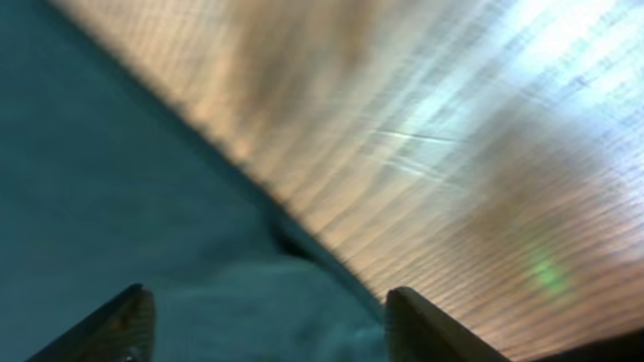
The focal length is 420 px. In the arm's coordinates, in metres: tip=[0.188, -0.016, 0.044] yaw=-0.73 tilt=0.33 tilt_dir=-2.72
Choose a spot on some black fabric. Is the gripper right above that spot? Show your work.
Black fabric: pixel (49, 196)
Going straight down, the gripper lands at: (293, 150)
Gap right in the picture: about -0.102 m
Gap up in the picture: about -0.040 m
Picture right, in the arm's axes = (cos(yaw), sin(yaw)) = (cos(-0.73), sin(-0.73)) = (0.745, -0.667)
Picture up, in the arm's axes = (-sin(yaw), cos(yaw)) = (0.667, 0.745)
Move = gap right * picture right + gap up * picture up = -0.102 * (0.745, -0.667) + (-0.040) * (0.667, 0.745) = (-0.103, 0.038) m
Goal = tip + move = (0.188, -0.016) + (-0.103, 0.038) = (0.085, 0.022) m
Distance to move = sqrt((-0.103)^2 + 0.038^2) = 0.110 m
Lined up (within 0.02 m)? 0.110 >= 0.02, so no
